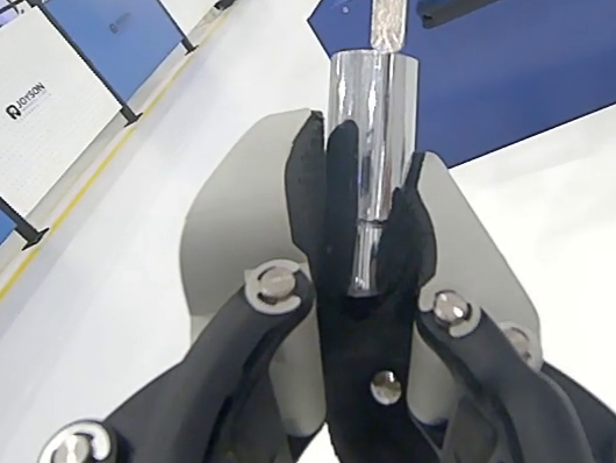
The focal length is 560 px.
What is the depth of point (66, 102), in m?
3.98
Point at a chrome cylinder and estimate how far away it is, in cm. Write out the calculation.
Location: (373, 88)
Opposite edges: (362, 295), (374, 51)
Apparent span = sqrt((374 - 362)**2 + (295 - 51)**2) = 244 px
Real span ~ 5.0 cm
Depth = focal length * real span / apparent span = 560 * 5.0 / 244 = 11.5 cm
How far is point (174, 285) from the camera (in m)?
2.07
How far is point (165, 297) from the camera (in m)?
2.04
